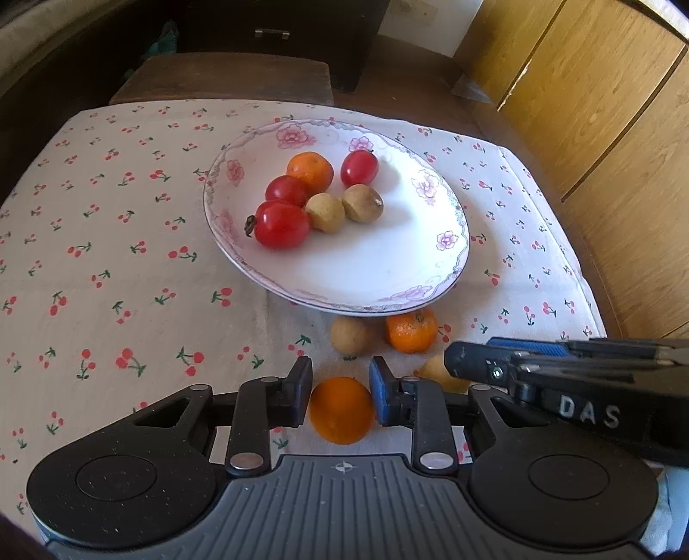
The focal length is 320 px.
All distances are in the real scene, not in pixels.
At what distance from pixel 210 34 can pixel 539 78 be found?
91.0 centimetres

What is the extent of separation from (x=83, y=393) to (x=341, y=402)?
5.60 inches

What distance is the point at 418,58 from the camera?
3.347 ft

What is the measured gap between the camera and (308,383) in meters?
0.128

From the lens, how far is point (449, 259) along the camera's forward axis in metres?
0.207

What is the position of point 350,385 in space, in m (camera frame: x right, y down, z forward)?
(0.003, 0.041, 0.138)

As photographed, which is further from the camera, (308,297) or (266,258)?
(266,258)

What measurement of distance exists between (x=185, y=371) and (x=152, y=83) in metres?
0.355

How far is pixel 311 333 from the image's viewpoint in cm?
18.7

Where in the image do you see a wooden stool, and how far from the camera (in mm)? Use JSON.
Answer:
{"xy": [224, 79], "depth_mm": 309}

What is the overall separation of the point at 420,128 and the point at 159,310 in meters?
0.322

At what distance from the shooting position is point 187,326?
167mm

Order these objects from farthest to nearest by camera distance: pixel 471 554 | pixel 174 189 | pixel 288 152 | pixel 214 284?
pixel 288 152 > pixel 174 189 > pixel 214 284 > pixel 471 554

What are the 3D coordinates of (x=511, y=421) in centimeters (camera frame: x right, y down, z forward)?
(4.9, 3.7, 7.9)

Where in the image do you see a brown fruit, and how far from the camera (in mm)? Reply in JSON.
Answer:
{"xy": [351, 336], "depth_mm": 171}

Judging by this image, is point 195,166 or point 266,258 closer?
point 266,258

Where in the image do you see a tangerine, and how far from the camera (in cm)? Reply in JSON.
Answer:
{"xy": [411, 329], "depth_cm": 18.0}

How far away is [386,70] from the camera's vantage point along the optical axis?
3.297 feet

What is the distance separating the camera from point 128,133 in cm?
23.2

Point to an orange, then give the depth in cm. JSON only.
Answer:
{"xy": [342, 411], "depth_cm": 13.1}

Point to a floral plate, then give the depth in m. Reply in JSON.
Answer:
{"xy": [387, 262], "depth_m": 0.219}

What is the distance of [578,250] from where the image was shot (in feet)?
2.028
